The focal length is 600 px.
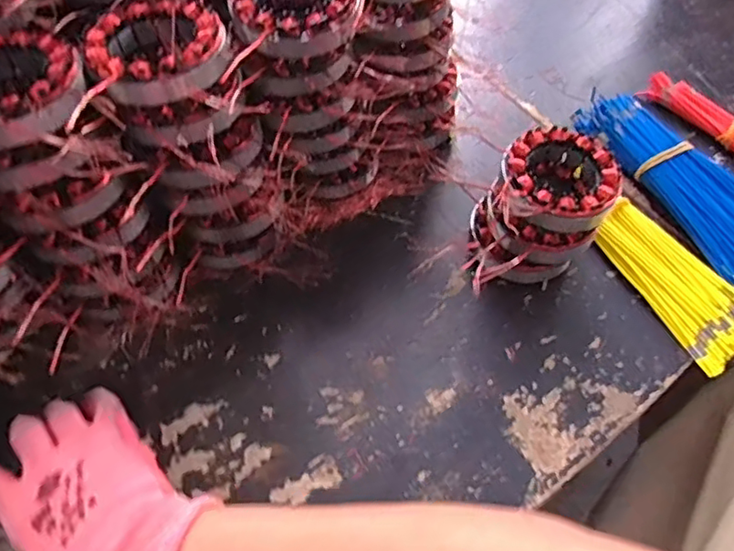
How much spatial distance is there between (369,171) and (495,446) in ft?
0.816

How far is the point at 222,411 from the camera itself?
43.4cm

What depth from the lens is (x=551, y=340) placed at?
0.462 metres

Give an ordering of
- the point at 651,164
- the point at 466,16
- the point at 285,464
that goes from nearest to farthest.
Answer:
the point at 285,464
the point at 651,164
the point at 466,16

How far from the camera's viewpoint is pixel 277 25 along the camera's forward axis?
38.5 centimetres

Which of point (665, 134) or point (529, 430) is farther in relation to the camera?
point (665, 134)

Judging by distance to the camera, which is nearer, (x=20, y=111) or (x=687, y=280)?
(x=20, y=111)

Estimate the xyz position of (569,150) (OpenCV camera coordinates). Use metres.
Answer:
(0.157, -0.097, 0.452)

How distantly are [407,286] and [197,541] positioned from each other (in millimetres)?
252

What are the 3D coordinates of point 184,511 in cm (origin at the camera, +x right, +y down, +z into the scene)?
(-9.4, 12.2, 32.3)

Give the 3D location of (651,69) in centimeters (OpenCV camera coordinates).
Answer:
(31.8, -23.0, 64.3)

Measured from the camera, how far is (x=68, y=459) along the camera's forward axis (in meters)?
0.354

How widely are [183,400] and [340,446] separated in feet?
0.389

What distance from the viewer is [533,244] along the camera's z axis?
43.9 cm

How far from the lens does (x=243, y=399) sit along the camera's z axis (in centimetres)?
43.9

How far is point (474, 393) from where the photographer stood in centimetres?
44.0

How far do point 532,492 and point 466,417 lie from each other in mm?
65

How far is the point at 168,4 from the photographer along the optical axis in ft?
1.305

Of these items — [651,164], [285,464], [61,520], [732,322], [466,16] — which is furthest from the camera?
[466,16]

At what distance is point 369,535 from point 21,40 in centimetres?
35.5

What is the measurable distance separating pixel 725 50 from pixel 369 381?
56.0 cm

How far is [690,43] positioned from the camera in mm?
658

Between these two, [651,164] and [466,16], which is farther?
[466,16]
